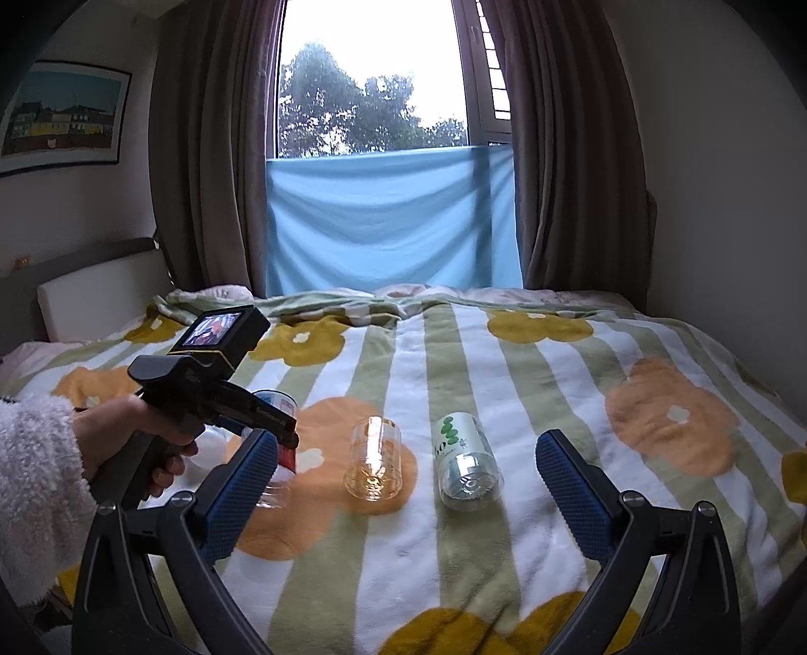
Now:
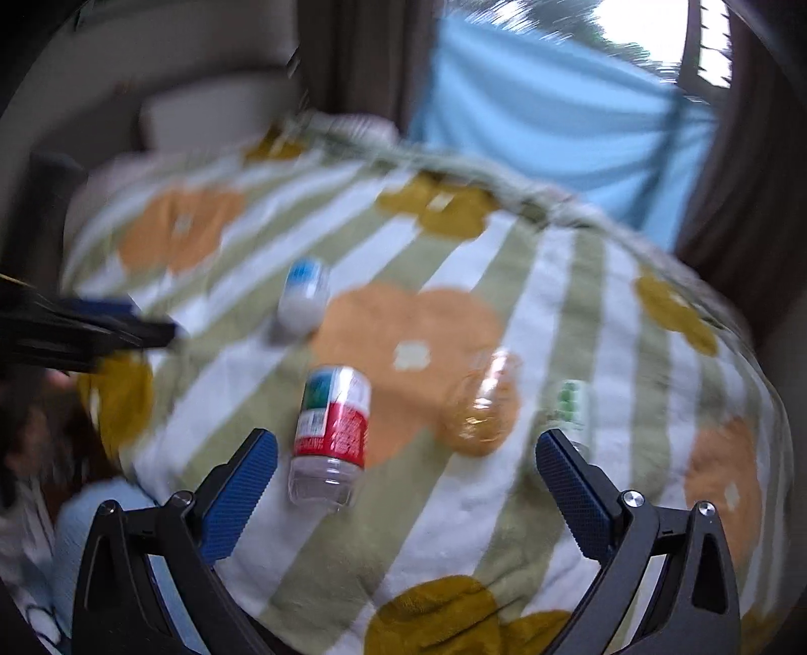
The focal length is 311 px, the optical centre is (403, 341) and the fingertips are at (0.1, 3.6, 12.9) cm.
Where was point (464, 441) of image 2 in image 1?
[374, 503]
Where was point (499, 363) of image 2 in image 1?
[374, 427]
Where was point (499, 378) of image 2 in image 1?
[380, 439]
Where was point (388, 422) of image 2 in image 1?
[304, 516]
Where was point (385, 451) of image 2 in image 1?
[310, 538]
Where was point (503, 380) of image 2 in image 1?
[384, 441]
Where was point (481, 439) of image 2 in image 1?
[388, 495]
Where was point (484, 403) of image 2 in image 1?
[375, 465]
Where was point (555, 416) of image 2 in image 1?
[443, 447]
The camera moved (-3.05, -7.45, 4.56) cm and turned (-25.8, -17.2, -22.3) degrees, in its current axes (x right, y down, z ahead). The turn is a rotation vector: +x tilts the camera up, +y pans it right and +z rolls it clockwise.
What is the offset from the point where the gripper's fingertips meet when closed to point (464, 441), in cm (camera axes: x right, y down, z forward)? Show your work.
Same point in image 1: (374, 503)
Lens distortion: too large to triangulate
Depth: about 28.8 cm
Right of the camera: about 6.0 cm
Down from the camera: about 9.7 cm
From the fingertips = (right, down, depth) - fingertips = (6.0, 9.7, 28.8) - (0.1, 3.6, 12.9) = (5.9, 6.1, 15.9) cm
Would the fingertips close on that exact spot? no
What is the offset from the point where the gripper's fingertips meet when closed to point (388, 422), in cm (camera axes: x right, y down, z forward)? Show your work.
Same point in image 1: (304, 516)
Lens distortion: too large to triangulate
Depth: about 30.5 cm
Right of the camera: about -1.5 cm
Down from the camera: about 8.2 cm
From the fingertips = (right, down, depth) - fingertips = (-1.5, 8.2, 30.5) - (0.1, 3.6, 12.9) = (-1.6, 4.6, 17.6) cm
Would the fingertips close on that exact spot? no
